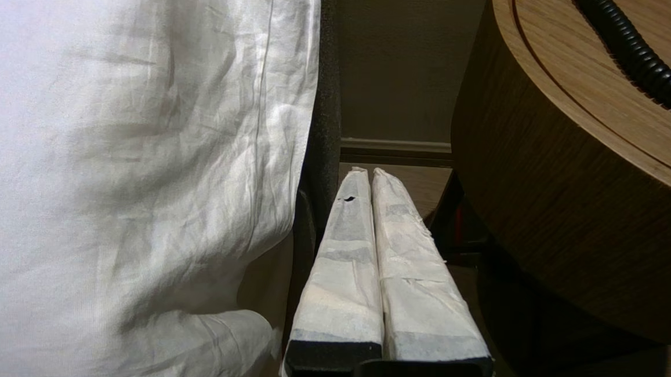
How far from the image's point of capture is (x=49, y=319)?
0.445ft

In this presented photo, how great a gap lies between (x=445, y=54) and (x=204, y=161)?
57.0cm

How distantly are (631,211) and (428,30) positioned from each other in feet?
1.598

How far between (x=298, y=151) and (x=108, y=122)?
12.1cm

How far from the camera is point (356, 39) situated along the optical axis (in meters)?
0.643

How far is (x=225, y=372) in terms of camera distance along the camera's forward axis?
19.4cm

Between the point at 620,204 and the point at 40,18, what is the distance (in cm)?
30.4

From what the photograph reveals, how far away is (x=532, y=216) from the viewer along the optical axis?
0.914 feet

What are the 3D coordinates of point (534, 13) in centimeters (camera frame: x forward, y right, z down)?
(28.2, 14.8, -13.0)

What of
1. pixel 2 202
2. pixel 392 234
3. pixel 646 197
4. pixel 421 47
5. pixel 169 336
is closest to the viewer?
pixel 392 234

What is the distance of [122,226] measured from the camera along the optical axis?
0.514 feet

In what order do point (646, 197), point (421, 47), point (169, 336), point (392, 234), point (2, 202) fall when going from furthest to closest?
point (421, 47)
point (646, 197)
point (169, 336)
point (2, 202)
point (392, 234)

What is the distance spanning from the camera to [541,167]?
9.88 inches

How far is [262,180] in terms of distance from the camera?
0.233 metres

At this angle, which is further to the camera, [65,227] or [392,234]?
[65,227]

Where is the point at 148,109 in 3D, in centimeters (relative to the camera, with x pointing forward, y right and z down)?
(17.3, -8.5, -3.6)

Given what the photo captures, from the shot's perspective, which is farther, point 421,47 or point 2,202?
point 421,47

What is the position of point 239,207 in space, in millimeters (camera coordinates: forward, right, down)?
(209, -52, 11)

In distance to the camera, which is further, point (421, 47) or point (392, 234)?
point (421, 47)

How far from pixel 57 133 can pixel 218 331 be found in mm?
120

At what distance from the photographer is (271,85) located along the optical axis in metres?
0.249

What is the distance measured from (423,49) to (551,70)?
0.437 meters

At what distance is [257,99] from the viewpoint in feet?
0.790
